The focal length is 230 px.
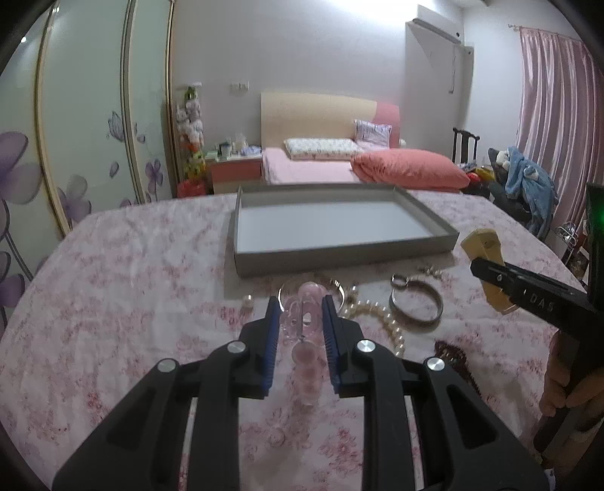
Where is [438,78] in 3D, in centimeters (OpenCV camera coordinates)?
(170.5, -208.9, 192.8)

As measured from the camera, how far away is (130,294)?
0.728 ft

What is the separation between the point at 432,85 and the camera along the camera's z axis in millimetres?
1982

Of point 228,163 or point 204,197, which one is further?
point 228,163

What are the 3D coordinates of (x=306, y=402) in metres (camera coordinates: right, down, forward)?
(0.004, 0.119, 0.148)

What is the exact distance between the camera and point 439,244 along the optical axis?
294 millimetres

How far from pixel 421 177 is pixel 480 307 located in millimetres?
1190

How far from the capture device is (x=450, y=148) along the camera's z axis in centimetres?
250.0

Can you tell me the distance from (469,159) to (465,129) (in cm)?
50.8

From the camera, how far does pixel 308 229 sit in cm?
35.5

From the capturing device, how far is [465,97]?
2.036 metres

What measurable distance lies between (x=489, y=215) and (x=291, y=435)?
0.653 m

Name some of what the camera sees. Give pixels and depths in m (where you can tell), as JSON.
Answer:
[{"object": "pink beaded bracelet", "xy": [302, 321]}, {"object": "floral tablecloth", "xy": [124, 287], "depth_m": 0.229}, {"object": "single loose pearl", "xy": [248, 300], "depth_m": 0.229}, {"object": "shallow grey tray", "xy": [339, 257], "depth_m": 0.271}, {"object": "wider metal bangle", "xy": [415, 308]}]

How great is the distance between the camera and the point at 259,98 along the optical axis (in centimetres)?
184.5

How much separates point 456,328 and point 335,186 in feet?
1.097

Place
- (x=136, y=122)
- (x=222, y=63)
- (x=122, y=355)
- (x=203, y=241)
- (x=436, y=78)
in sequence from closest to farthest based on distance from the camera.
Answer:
(x=122, y=355) < (x=203, y=241) < (x=136, y=122) < (x=222, y=63) < (x=436, y=78)

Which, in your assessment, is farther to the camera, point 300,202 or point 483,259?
point 300,202

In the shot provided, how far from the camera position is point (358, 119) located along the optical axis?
2.064 meters
